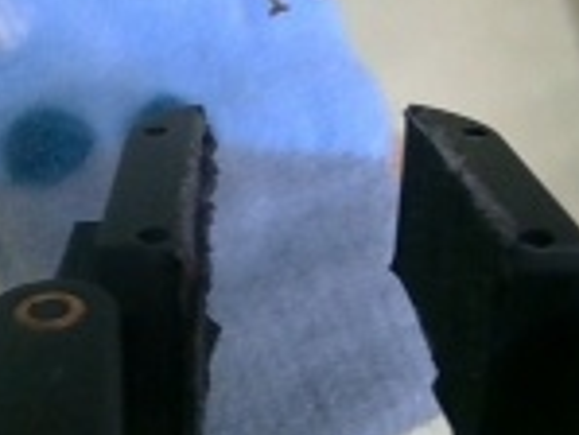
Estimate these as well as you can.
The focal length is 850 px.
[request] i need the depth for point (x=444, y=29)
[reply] About 18.9 centimetres
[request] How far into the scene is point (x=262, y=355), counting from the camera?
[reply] About 13.5 centimetres
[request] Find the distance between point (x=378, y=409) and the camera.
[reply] About 14.0 centimetres
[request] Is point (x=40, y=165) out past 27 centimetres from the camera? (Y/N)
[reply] N
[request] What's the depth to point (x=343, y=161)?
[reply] About 14.7 centimetres
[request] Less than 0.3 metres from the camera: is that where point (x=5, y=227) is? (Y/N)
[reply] Y
